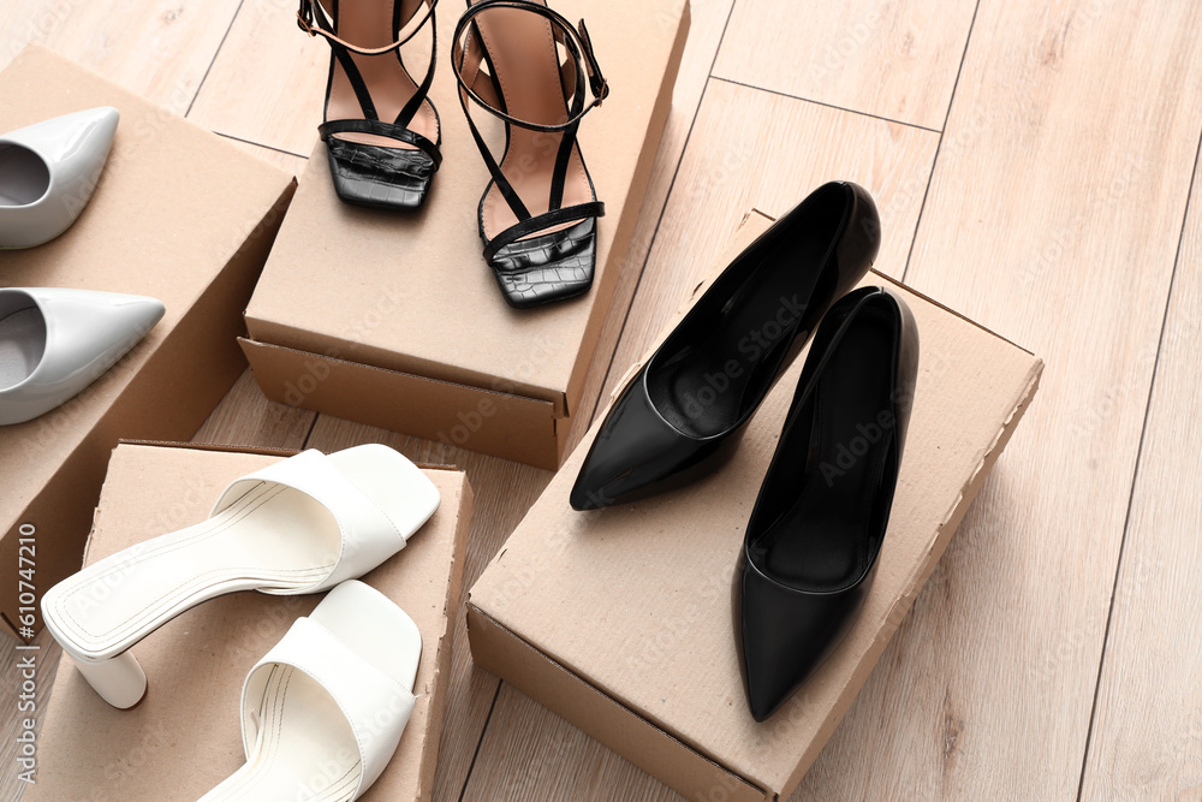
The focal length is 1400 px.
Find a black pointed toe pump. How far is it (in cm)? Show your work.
Pixel: (825, 497)
Opposite edges: (760, 720), (886, 291)
Size in pixels = sqrt((886 - 760)^2 + (720 - 291)^2) = 447 px
Real size ≈ 23.1 cm
Distance = focal length * real size / size in pixels = 1400 * 23.1 / 447 = 72.3 cm
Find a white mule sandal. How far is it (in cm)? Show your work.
Pixel: (241, 553)
Opposite edges: (57, 640), (421, 474)
Size in pixels = sqrt((421 - 57)^2 + (640 - 474)^2) = 400 px
Real size ≈ 21.0 cm
Distance = focal length * real size / size in pixels = 1400 * 21.0 / 400 = 73.5 cm
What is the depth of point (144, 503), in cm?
75.7
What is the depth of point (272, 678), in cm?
70.9
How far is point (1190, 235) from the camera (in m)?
0.946
